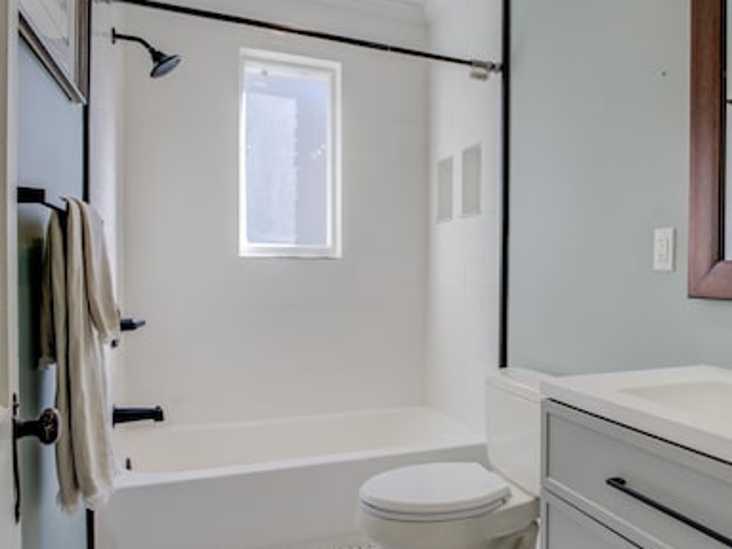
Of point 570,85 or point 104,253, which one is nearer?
point 104,253

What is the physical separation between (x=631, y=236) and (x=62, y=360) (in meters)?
1.51

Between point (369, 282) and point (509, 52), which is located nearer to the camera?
point (509, 52)

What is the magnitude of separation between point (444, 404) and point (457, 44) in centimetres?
179

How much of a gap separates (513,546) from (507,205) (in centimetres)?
130

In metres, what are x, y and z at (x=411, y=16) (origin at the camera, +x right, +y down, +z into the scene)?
(0.26, -1.37, 3.25)

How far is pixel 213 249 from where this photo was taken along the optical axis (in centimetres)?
302

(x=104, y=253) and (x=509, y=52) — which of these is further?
(x=509, y=52)

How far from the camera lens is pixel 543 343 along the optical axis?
7.15ft

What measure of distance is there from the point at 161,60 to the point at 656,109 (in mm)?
1740

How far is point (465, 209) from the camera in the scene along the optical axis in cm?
282

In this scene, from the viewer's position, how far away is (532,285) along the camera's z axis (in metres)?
2.27

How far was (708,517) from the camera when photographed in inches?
33.2

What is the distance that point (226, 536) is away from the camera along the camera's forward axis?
7.22 ft

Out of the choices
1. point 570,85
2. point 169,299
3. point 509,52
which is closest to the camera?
point 570,85

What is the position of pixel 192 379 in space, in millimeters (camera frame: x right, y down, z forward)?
(-801, 500, 2985)

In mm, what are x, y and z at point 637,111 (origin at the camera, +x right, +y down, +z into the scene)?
(805, -482, 1702)

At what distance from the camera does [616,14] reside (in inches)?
71.1

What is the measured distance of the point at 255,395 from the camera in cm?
307

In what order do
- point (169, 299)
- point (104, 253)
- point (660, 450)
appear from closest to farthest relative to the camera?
1. point (660, 450)
2. point (104, 253)
3. point (169, 299)

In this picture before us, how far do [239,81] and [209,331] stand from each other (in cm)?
121

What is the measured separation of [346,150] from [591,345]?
176 centimetres

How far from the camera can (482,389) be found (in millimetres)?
2633
